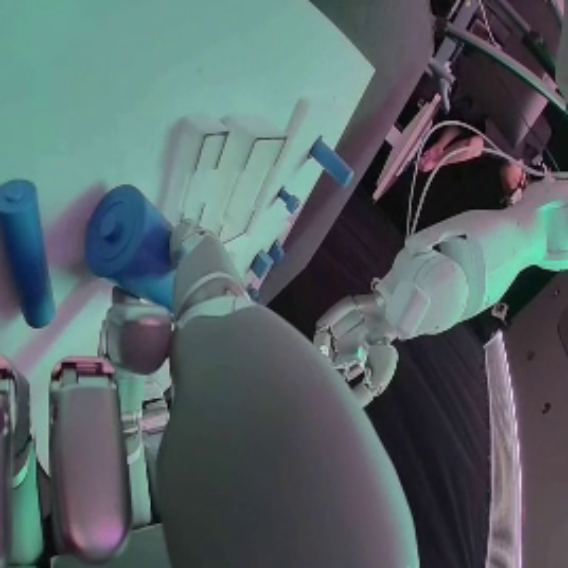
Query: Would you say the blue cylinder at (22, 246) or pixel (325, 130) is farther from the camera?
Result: Pixel (325, 130)
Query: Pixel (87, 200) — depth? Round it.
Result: Approx. 10 centimeters
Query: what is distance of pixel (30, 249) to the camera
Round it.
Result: Approx. 7 centimeters
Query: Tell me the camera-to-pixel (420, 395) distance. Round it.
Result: Approx. 147 centimeters
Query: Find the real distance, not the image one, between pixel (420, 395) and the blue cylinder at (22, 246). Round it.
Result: Approx. 171 centimeters
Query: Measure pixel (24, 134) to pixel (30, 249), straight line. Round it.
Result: Approx. 3 centimeters
